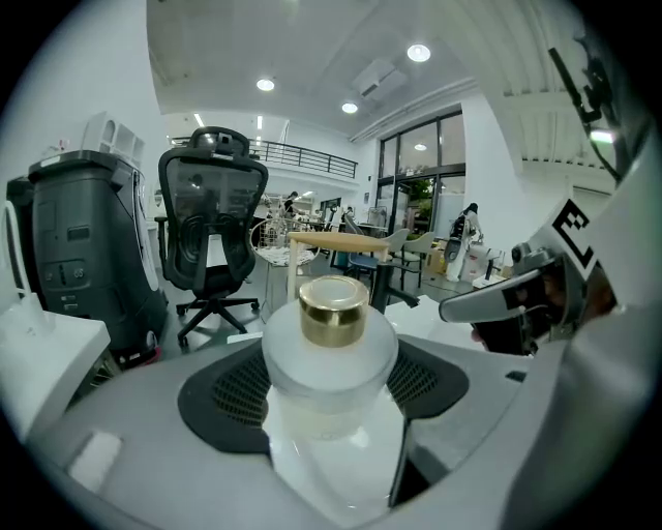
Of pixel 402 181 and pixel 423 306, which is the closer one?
pixel 423 306

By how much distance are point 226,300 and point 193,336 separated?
335mm

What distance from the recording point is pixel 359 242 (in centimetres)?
48.3

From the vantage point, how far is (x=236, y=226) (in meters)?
0.755

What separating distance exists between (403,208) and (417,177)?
122.4 cm

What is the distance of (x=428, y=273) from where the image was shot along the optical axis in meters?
2.919

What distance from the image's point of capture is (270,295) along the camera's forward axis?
141.3 cm

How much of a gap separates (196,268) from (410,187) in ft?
20.502

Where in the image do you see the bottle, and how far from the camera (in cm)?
(331,362), 5.0 cm

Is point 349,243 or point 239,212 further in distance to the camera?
point 239,212

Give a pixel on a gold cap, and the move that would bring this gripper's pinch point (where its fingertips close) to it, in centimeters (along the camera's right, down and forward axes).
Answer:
[333, 308], offset (-0.7, -3.7, -5.8)

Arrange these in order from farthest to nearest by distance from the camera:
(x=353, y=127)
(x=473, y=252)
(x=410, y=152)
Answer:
(x=353, y=127) → (x=410, y=152) → (x=473, y=252)

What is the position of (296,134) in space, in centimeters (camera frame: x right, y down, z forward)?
(-126.3, -485.7, 489.3)

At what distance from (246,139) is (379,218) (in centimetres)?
548.3

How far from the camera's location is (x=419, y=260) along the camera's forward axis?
2054mm

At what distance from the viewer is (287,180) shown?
17.005 feet

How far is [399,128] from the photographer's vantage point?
4406 mm

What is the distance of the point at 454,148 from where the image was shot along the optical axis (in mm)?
3212

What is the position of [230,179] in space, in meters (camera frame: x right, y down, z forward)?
(-0.472, -0.391, 0.619)
